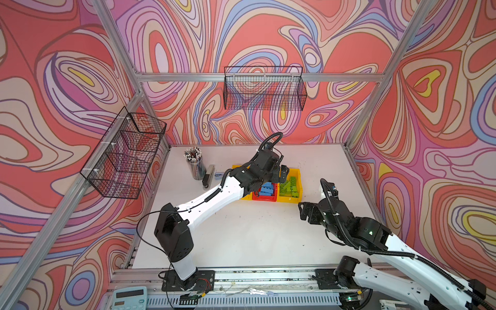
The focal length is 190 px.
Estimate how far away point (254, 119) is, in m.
1.156
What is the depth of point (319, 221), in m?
0.625
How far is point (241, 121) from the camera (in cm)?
116.4
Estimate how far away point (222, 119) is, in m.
1.150
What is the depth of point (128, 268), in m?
0.795
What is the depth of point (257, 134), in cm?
123.7
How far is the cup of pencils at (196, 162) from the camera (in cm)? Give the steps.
Endpoints: (189, 147), (204, 176)
Actual size: about 17.6 cm
Size in the image = sqrt((204 - 189)^2 + (176 - 147)^2) = 33 px
Distance from the camera = focal length * actual size / size in the image = 190 * 17.6 / 33 = 101.3 cm
